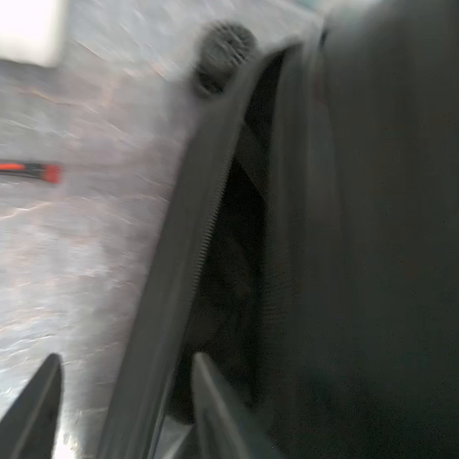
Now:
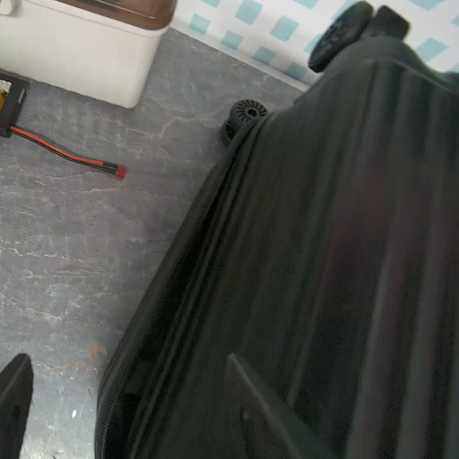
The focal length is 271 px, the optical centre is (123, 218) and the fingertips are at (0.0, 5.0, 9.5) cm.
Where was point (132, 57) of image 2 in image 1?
out of view
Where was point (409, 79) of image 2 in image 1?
out of view
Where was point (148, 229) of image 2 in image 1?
[109, 252]
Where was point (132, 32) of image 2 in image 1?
out of view
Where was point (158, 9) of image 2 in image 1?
out of view
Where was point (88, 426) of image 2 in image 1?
out of view
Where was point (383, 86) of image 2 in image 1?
out of view
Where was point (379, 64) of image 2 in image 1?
out of view
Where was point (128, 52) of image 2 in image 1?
out of view
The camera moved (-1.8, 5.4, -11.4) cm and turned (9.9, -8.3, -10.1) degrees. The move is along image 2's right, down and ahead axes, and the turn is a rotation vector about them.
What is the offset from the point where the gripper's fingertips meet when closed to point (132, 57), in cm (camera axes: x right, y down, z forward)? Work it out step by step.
Same point in image 1: out of view, so can't triangulate
Depth by eye ≈ 27.2 cm
Right of the camera ≈ 0.9 cm
Down from the camera ≈ -15.2 cm
Offset = (right, down, depth) - fingertips = (0.9, -15.2, 27.2) - (0.0, 5.0, 9.5) = (0.9, -20.2, 17.7) cm
Between the fingers? no
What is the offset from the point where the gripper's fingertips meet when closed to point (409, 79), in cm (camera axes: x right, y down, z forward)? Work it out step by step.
Same point in image 1: out of view, so can't triangulate
Depth by eye ≈ 15.1 cm
Right of the camera ≈ 16.0 cm
Down from the camera ≈ -7.3 cm
Offset = (right, down, depth) - fingertips = (16.0, -7.3, 15.1) - (0.0, 5.0, 9.5) = (16.0, -12.3, 5.6) cm
Between the fingers? no
